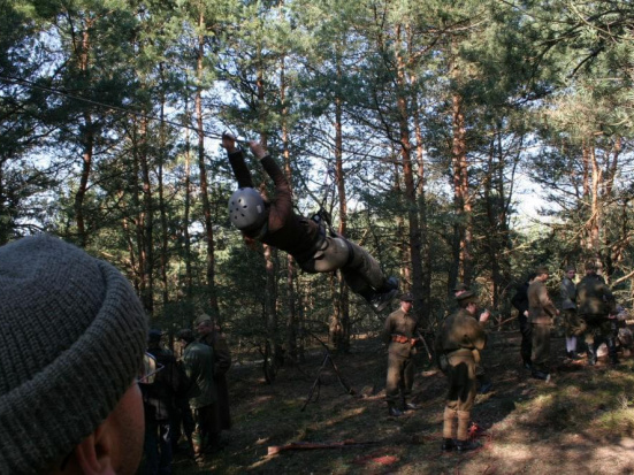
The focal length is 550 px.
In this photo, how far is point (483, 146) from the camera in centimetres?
1954

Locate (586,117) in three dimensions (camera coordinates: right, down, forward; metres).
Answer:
(5.18, -2.30, 10.71)

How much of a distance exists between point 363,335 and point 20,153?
20.4 metres

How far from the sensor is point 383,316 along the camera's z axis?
16035 mm

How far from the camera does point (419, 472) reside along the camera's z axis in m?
7.13

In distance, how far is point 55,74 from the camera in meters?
12.3

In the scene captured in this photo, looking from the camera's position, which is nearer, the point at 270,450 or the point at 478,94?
the point at 270,450

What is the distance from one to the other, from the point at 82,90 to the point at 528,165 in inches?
576

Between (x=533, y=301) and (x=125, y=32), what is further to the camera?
(x=125, y=32)

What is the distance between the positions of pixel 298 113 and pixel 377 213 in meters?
3.39

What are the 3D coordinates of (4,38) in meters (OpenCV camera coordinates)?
(-6.25, -3.97, 11.00)

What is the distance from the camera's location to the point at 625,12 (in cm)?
778

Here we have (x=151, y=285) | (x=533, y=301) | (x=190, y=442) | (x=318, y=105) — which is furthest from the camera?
(x=151, y=285)

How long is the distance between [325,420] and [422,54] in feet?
32.3

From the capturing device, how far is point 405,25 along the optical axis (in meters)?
14.4

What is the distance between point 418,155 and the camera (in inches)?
677

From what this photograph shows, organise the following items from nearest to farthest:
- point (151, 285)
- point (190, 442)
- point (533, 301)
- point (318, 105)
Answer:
1. point (190, 442)
2. point (533, 301)
3. point (318, 105)
4. point (151, 285)

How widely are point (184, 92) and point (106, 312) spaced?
53.5ft

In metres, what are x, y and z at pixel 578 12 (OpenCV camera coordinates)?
(3.66, -3.16, 7.80)

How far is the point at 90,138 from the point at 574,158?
16686 millimetres

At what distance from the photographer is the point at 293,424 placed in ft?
34.0

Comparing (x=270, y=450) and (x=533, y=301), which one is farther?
(x=533, y=301)

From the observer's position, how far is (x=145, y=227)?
18.3 meters
